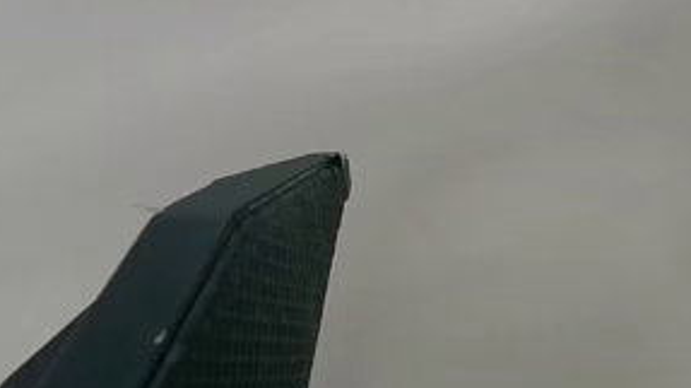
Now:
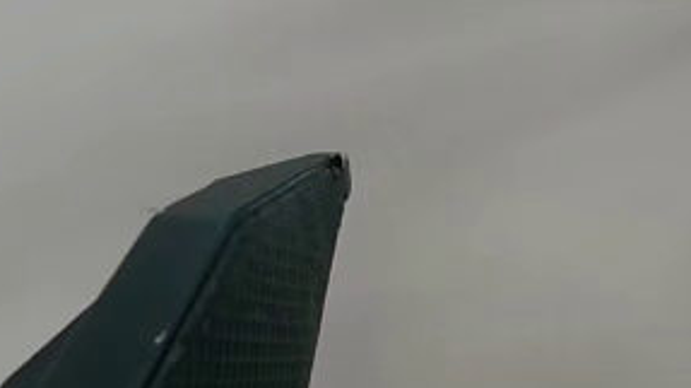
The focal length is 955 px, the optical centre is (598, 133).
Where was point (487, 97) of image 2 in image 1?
[459, 48]
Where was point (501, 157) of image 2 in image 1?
[469, 106]
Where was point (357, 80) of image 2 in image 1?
[334, 31]
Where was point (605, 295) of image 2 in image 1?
[560, 235]
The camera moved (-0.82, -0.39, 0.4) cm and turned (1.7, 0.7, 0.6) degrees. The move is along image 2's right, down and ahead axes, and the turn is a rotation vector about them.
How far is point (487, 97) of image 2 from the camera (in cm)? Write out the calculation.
In image 1: (459, 48)
Lens distortion: small
Without the rotation = (459, 48) rotated by (-1.7, -0.7, -0.6) degrees = (447, 78)
Shift in x = 447 - 487 = -40 px
Pixels from centre = 447 - 598 = -151 px
Depth = (focal length * move right - pixels from centre * move ahead) / shift = (955 * (-0.82) - (-151) * 0.4) / (-40) = (-783.1 - (-60.4)) / (-40) = -722.7 / (-40) = 18.1 cm
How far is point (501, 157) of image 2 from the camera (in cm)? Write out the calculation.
In image 1: (469, 106)
Lens distortion: small
Without the rotation = (469, 106) rotated by (-1.7, -0.7, -0.6) degrees = (457, 136)
Shift in x = 457 - 501 = -44 px
Pixels from centre = 457 - 598 = -141 px
Depth = (focal length * move right - pixels from centre * move ahead) / shift = (955 * (-0.82) - (-141) * 0.4) / (-44) = (-783.1 - (-56.4)) / (-44) = -726.7 / (-44) = 16.5 cm
